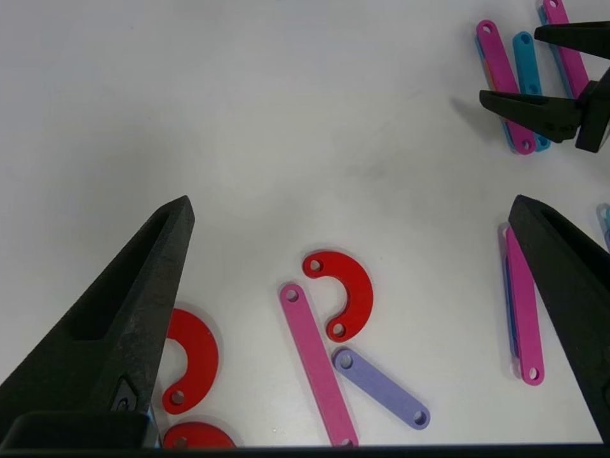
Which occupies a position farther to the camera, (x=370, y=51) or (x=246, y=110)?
(x=370, y=51)

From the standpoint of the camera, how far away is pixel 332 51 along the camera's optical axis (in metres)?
0.348

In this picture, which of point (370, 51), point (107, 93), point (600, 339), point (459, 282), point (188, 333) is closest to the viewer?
point (600, 339)

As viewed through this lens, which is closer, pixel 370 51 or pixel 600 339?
pixel 600 339

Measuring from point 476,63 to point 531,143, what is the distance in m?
0.090

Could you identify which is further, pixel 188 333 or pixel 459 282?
pixel 459 282

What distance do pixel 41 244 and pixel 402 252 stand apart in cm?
26.2

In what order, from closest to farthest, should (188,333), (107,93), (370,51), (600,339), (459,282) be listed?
(600,339) < (188,333) < (107,93) < (459,282) < (370,51)

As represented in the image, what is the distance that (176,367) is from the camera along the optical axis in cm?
28.4

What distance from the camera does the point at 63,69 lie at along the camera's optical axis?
0.308m

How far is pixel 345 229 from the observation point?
1.060 feet

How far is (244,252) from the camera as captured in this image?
30.7 centimetres

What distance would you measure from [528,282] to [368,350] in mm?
147

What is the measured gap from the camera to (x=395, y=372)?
0.311 meters

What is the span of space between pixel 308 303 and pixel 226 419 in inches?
3.81

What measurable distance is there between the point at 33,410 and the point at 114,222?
0.251 meters

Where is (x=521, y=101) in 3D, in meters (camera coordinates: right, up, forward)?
(0.164, 0.096, 0.301)

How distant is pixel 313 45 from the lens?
34.6cm

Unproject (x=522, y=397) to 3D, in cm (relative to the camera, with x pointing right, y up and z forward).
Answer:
(17.8, -13.7, 32.6)

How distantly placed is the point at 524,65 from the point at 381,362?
11.88 inches

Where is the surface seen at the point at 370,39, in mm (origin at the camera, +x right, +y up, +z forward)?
(58, 167, 356)

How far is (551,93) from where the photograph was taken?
1.254ft

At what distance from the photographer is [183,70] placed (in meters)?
0.323
